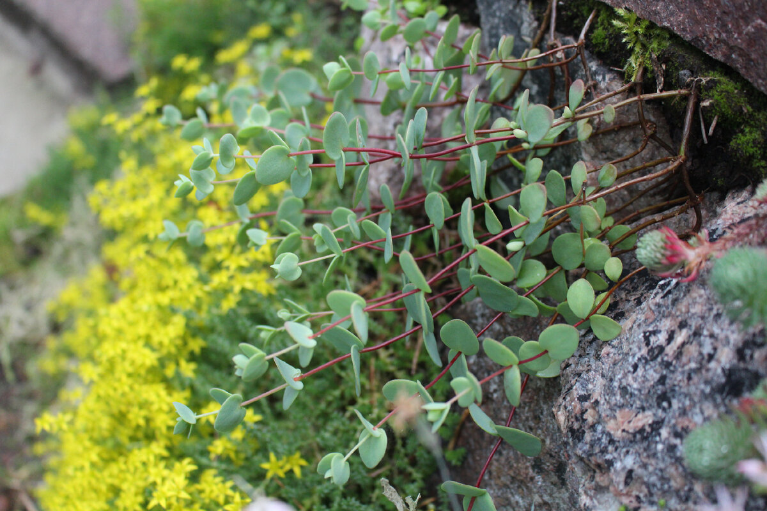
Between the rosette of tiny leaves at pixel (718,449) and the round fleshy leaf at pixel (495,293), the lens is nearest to the rosette of tiny leaves.
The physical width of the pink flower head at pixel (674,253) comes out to 0.5 inches.
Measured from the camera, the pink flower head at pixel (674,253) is 7.7 inches away.
